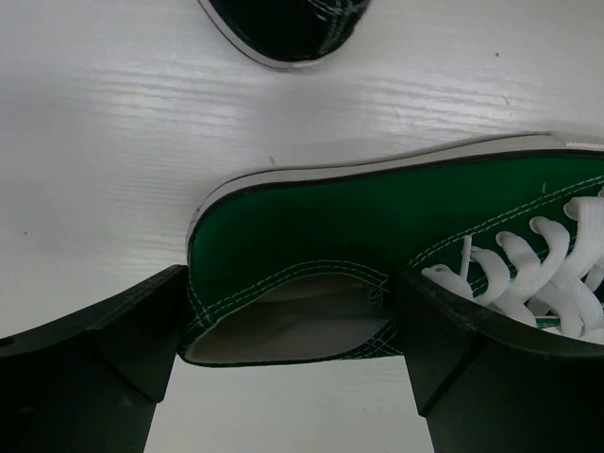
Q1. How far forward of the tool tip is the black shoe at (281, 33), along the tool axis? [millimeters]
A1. 51 millimeters

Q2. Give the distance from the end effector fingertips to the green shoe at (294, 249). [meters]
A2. 0.011 meters

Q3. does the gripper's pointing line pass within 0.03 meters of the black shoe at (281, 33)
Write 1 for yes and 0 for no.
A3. 0

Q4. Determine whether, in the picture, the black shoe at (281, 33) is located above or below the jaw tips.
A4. above

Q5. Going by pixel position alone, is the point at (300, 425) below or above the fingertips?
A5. below

